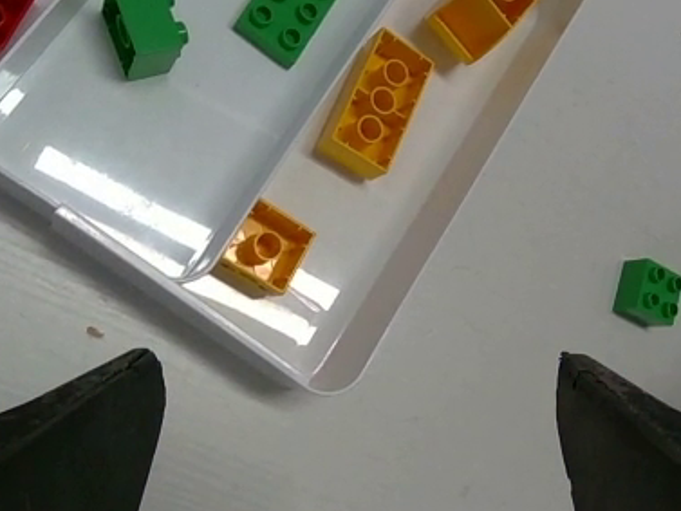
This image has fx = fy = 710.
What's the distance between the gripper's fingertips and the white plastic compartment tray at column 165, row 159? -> 19.5cm
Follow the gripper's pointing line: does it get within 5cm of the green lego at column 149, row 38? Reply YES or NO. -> NO
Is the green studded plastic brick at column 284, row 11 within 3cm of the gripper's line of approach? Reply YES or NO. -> NO
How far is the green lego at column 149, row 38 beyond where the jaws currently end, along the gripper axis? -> 16.9cm
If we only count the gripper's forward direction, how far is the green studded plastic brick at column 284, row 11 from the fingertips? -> 22.3cm
